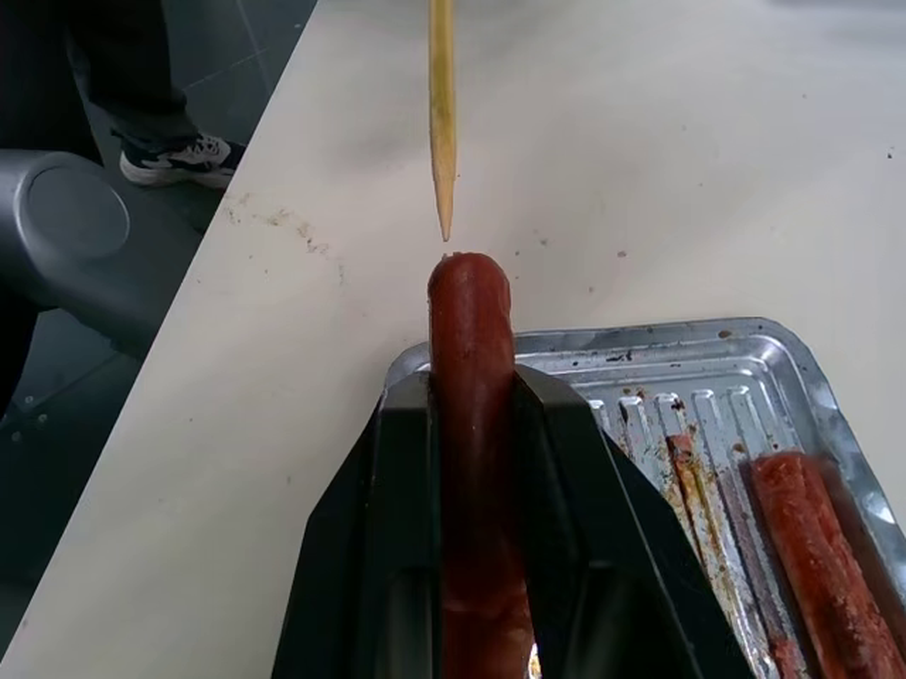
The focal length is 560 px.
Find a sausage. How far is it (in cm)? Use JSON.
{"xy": [851, 635], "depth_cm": 13.9}
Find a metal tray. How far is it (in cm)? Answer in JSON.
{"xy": [734, 382], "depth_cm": 18.5}
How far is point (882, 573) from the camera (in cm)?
15.8
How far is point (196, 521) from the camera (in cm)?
15.0
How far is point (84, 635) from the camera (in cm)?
13.4
